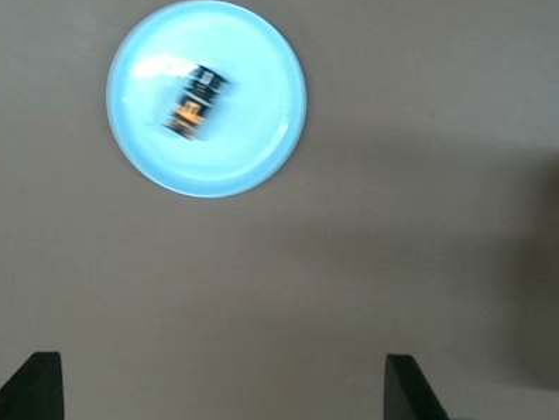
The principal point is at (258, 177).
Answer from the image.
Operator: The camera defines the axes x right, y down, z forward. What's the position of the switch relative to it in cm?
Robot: (-6.0, -6.8, 50.1)
